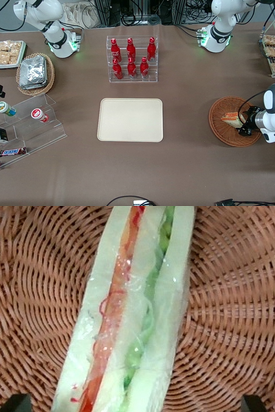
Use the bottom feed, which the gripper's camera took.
Roughly how far is the spot at (x=238, y=361) from the sandwich @ (x=128, y=331) in the actual scene? Answer in millimeters. Number only.
111
which of the sandwich @ (x=128, y=331) and the spot at (x=266, y=264) does the camera see from farther away
spot at (x=266, y=264)
Tell me how far into the scene the spot at (x=159, y=385) sits, measured from the camera. Answer in millimeters. Number only.
182
distance from camera to the spot at (x=238, y=361)? Answer in millimeters. Number only.
254
Tell me which of the spot at (x=57, y=256) and the spot at (x=67, y=371) is more distant from the lens.
spot at (x=57, y=256)
How far back from the lens is the spot at (x=254, y=404)? Answer in millimeters. Number only.
135
What is the direct line distance between the spot at (x=67, y=371) and the spot at (x=254, y=404)? Answer in millimeters. Number only.
88
In this picture, how far from the camera is the spot at (x=22, y=315)? Answer in millimeters. Number only.
300
